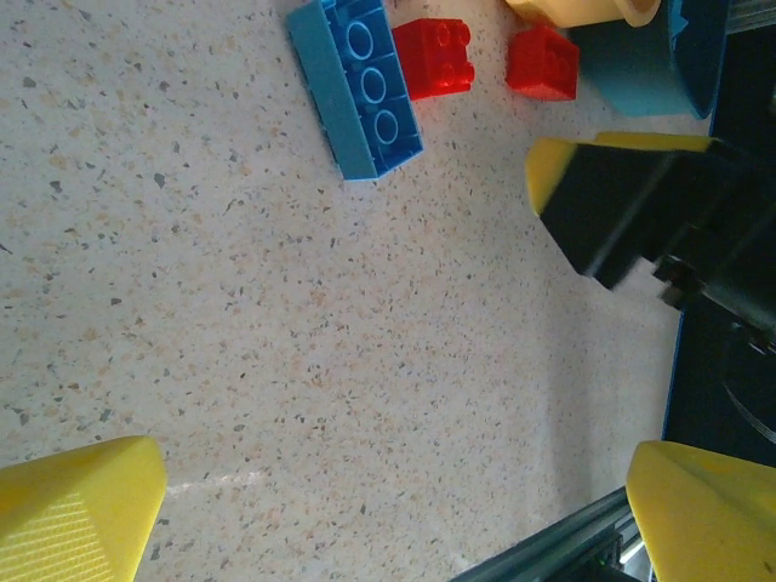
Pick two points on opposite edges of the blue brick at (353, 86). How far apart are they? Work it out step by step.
True size ≈ 3.8 cm
Endpoints: (313, 99), (403, 71)
Apparent size = √((403 − 313)² + (99 − 71)²) = 94 px
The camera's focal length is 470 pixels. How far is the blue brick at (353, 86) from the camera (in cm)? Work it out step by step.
Distance = focal length × true size ÷ apparent size = 470 × 3.8 ÷ 94 = 19.0 cm
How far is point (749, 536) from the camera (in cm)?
6.3
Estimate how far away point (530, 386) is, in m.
0.349
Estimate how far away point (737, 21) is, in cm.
70.6
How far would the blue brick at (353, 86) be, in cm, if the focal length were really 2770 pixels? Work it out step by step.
Distance = focal length × true size ÷ apparent size = 2770 × 3.8 ÷ 94 = 112.0 cm
